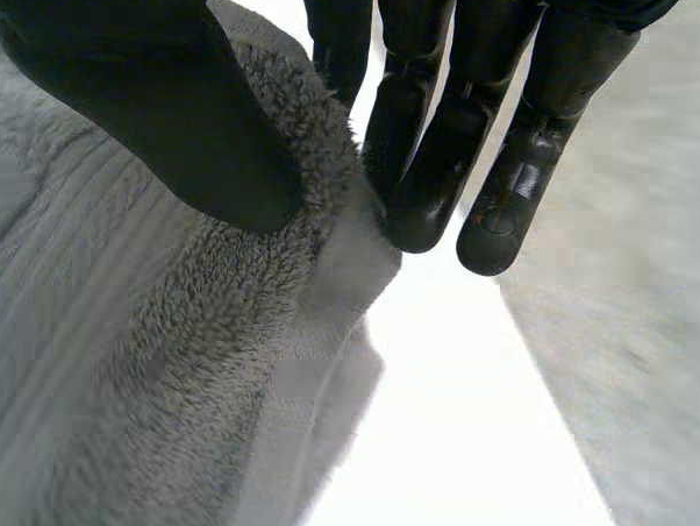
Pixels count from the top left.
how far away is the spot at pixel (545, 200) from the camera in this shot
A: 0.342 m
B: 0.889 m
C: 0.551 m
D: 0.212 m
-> C
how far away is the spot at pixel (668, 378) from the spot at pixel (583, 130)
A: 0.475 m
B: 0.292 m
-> B
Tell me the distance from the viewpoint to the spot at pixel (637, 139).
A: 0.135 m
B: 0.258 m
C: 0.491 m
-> C
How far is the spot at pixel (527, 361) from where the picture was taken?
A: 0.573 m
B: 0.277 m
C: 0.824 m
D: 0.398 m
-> A
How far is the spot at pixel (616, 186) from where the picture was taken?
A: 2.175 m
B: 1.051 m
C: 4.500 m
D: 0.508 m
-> D
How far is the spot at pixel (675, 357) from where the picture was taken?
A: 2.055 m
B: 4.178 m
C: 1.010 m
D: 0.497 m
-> D
